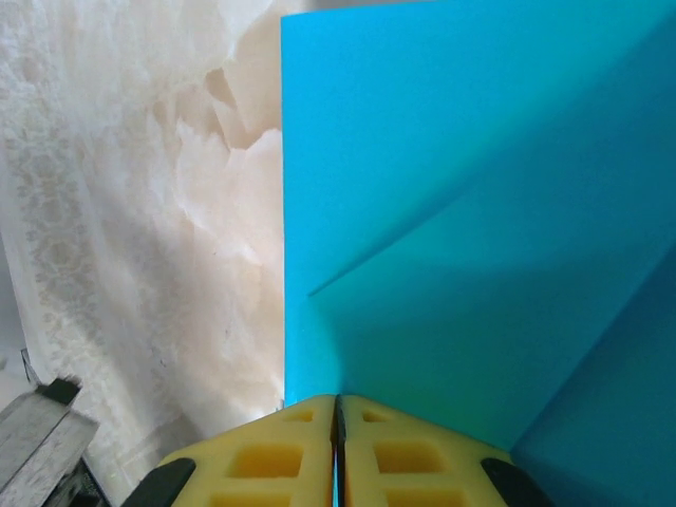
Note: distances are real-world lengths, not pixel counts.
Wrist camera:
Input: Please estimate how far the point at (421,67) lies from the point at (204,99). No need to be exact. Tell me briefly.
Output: It comes to 3 inches.
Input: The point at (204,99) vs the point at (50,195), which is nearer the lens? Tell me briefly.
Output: Pretty sure it's the point at (204,99).
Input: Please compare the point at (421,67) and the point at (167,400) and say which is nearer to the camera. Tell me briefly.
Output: The closer one is the point at (421,67).
